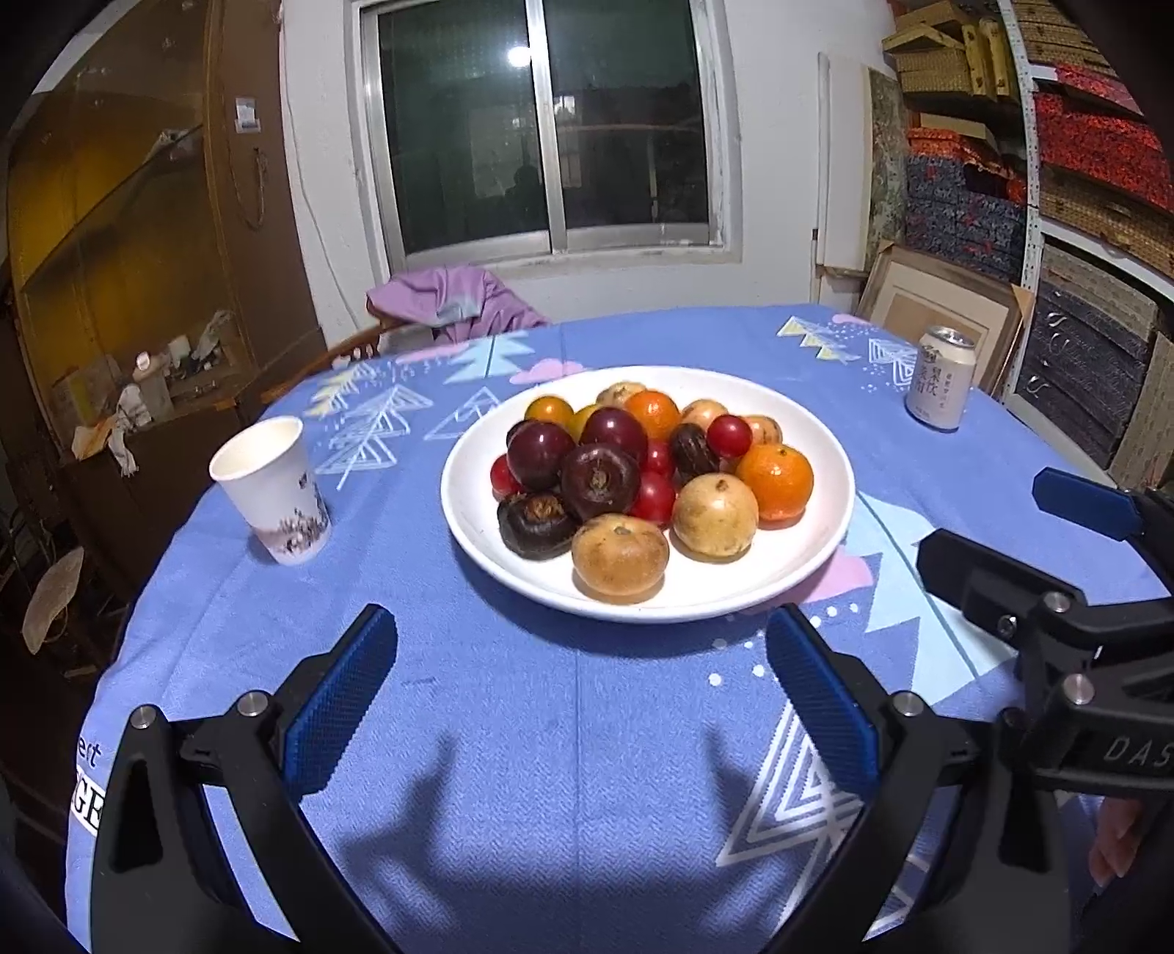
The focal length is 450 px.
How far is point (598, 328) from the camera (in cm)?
55.8
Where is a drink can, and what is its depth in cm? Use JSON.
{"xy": [939, 389], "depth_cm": 31.4}
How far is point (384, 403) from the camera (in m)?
0.454
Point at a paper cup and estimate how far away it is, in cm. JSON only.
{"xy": [263, 472], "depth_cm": 21.9}
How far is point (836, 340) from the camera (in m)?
0.504
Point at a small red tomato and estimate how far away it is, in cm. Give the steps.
Position in the image: (727, 435)
Edges: (712, 422), (746, 451)
Span in pixels = √((746 - 712)² + (451 - 422)²) = 45 px
Real span ≈ 2.6 cm
Distance from the camera = focal length · real span / span in pixels = 450 · 2.6 / 45 = 26.0 cm
